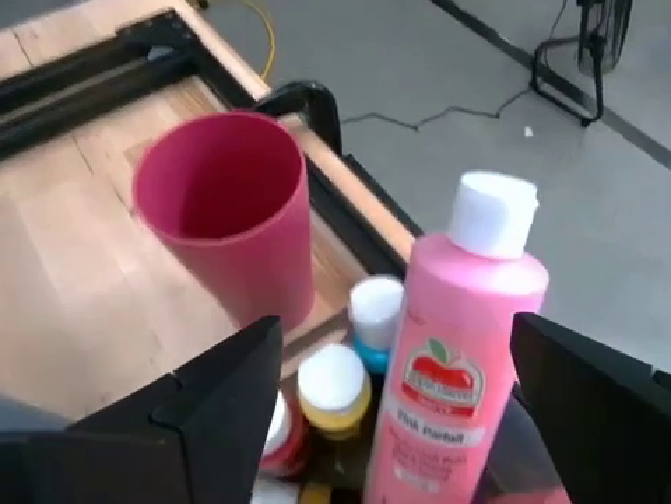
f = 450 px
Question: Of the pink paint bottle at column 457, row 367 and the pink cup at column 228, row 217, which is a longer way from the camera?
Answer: The pink cup is further.

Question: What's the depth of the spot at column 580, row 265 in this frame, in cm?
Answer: Roughly 123cm.

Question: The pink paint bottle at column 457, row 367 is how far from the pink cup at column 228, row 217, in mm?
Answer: Somewhere around 158mm.

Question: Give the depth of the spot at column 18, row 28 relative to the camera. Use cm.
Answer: Depth: 48cm.

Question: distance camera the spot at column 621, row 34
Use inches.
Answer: The camera is 49in from the spot at column 621, row 34.

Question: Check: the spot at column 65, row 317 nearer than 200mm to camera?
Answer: no

